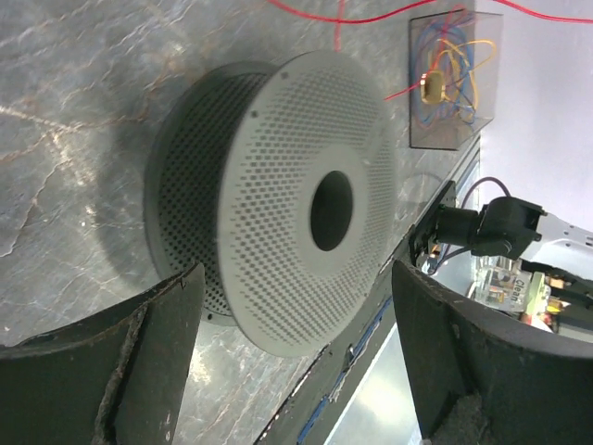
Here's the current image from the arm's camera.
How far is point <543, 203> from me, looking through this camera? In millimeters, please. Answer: The camera is 819 mm from point <543, 203>.
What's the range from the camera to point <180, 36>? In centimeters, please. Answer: 20.7 cm or so.
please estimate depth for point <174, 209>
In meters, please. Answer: Roughly 0.213 m.
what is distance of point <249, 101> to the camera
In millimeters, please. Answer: It's 176 mm away.
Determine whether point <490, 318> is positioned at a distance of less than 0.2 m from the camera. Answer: yes
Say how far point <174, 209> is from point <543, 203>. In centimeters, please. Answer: Just about 87.1 cm.
